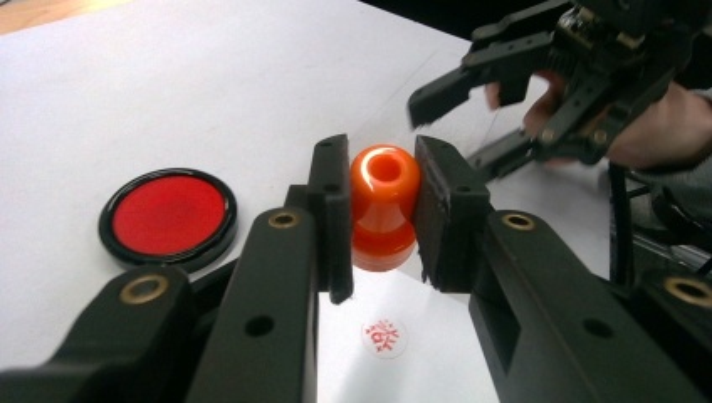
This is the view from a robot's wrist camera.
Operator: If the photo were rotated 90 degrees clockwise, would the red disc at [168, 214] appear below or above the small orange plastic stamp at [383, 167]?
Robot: above
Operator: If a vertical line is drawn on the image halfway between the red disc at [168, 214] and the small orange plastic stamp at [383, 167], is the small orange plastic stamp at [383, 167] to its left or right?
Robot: right
